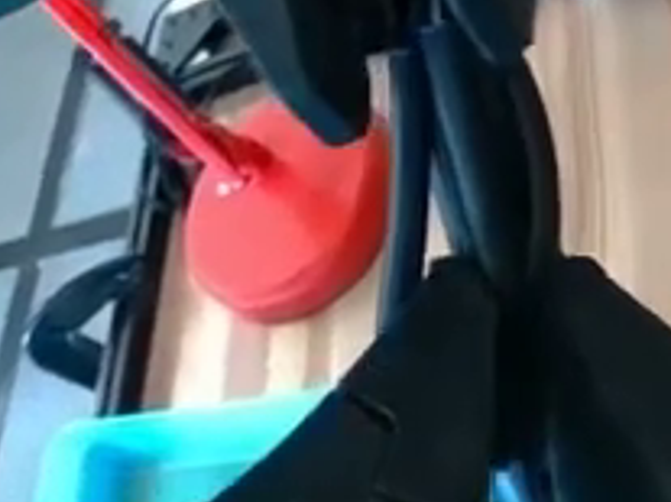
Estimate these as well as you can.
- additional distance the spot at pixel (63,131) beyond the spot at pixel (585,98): 2104mm.
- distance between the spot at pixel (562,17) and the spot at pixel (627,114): 88mm.
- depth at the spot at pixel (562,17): 600mm.
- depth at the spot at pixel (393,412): 73mm.
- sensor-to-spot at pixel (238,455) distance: 594mm.
